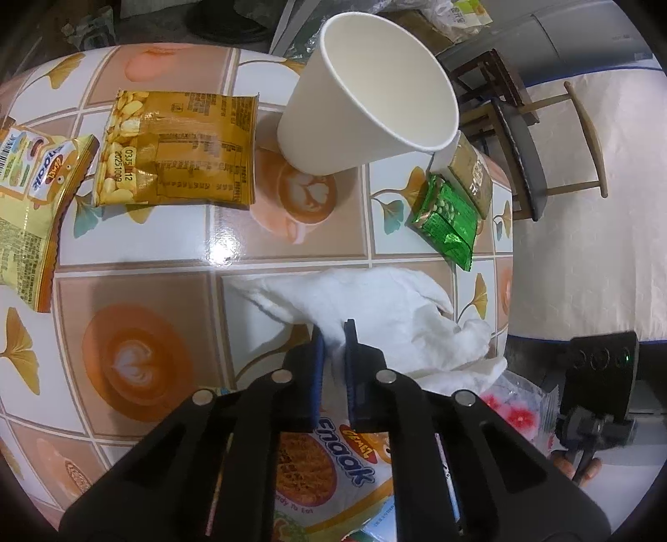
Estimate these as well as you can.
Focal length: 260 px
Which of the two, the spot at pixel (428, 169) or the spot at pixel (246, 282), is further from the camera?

The spot at pixel (428, 169).

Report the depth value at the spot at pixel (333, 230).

15.5 cm.

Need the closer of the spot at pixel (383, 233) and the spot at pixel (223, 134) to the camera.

The spot at pixel (223, 134).

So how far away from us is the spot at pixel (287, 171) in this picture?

14.0 cm.

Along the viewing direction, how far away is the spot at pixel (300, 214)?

14.4 cm.

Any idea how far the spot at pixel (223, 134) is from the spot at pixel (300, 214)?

6.3 cm.

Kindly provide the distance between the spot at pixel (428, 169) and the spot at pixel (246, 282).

17.5 cm.

